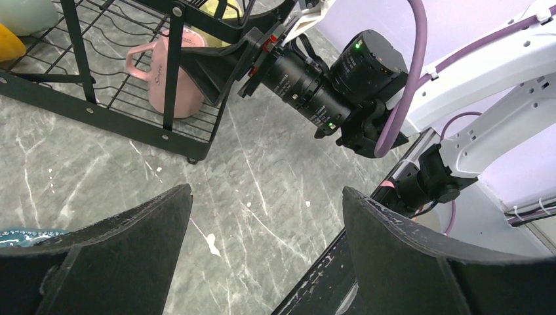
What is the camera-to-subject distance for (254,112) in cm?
54.1

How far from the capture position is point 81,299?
0.067 metres

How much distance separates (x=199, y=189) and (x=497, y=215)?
72.4 centimetres

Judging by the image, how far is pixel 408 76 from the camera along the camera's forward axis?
28.9 cm

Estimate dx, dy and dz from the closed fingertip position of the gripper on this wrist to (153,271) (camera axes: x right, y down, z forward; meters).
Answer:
(-0.040, 0.024, -0.046)

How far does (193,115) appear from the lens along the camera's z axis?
0.477 metres

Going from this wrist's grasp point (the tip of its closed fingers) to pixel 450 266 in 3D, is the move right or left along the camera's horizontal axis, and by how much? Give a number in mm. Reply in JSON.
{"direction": "right", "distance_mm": 41}

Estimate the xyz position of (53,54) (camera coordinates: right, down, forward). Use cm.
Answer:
(-33.4, -15.7, 41.7)

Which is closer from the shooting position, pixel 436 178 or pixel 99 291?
pixel 99 291

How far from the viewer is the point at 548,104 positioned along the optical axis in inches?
12.93

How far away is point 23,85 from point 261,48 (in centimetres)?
29.7

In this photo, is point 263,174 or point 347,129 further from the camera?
point 263,174

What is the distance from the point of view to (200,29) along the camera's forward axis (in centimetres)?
25.6

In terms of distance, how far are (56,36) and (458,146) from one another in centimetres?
65.0

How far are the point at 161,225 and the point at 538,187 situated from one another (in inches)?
34.86

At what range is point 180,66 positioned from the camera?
0.325 metres

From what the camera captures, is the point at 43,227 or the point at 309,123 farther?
the point at 309,123

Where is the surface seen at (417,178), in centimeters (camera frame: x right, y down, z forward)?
(26.5, 3.5, 53.0)

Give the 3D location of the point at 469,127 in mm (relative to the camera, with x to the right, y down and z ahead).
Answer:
(289, -48, 421)

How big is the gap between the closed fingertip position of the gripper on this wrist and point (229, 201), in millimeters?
292

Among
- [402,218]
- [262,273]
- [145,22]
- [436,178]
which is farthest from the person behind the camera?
[145,22]

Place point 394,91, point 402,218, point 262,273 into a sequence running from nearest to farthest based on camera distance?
point 402,218 < point 394,91 < point 262,273

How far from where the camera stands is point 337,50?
0.777 metres

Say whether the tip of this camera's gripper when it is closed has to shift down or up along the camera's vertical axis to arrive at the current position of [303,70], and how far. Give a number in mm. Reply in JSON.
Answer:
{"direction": "up", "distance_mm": 116}

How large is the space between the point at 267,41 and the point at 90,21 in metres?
0.407

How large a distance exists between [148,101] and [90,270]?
0.438 m

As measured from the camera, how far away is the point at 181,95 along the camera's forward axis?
398 mm
